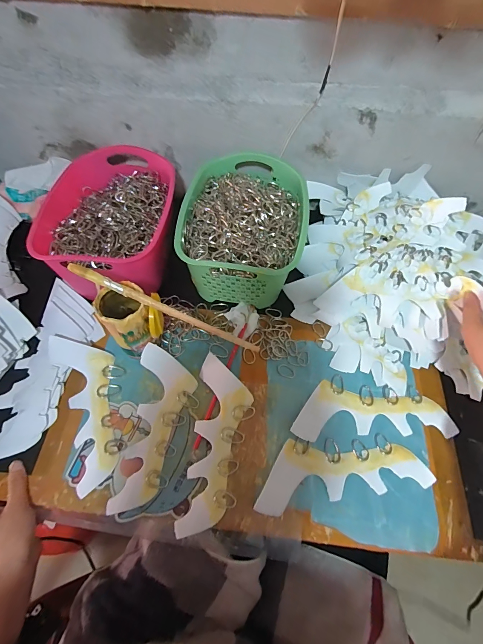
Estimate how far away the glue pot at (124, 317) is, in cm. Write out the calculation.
Opposite edges: (92, 302), (162, 333)
Actual size ≈ 11.3 cm
Size in pixels = √((162 − 92)² + (333 − 302)²) = 77 px
Focal length ≈ 320 px
Distance from the camera = focal length × actual size / size in pixels = 320 × 11.3 / 77 = 47.0 cm
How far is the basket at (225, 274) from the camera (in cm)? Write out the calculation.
Opposite edges: (248, 152), (248, 304)
Actual size ≈ 27.4 cm
Size in pixels = 304 − 152 = 152 px
Distance from the camera = focal length × actual size / size in pixels = 320 × 27.4 / 152 = 57.7 cm
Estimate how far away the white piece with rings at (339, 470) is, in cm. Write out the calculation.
Opposite edges: (253, 508), (433, 475)
Actual size ≈ 24.8 cm
Size in pixels = √((433 − 253)² + (508 − 475)²) = 183 px
Distance from the camera = focal length × actual size / size in pixels = 320 × 24.8 / 183 = 43.4 cm
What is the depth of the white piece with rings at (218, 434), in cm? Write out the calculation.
Opposite edges: (214, 355), (182, 538)
Actual size ≈ 26.0 cm
Size in pixels = √((214 − 182)² + (538 − 355)²) = 186 px
Distance from the camera = focal length × actual size / size in pixels = 320 × 26.0 / 186 = 44.7 cm
